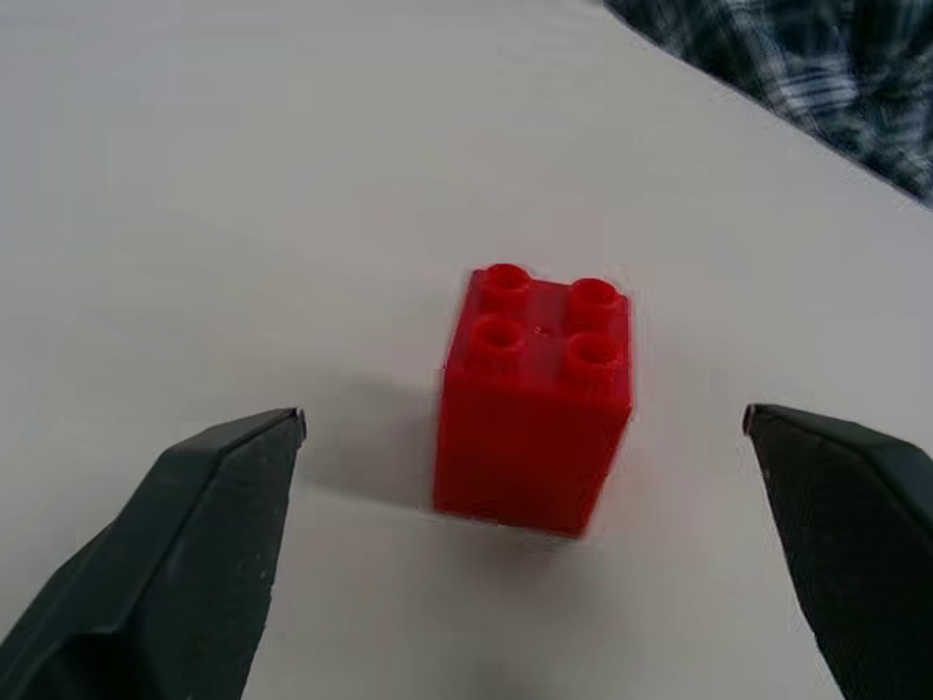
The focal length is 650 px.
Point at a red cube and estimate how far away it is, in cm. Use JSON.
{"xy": [538, 402], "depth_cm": 10.7}
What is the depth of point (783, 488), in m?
0.09
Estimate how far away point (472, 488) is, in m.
0.12
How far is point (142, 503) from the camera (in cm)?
6.6
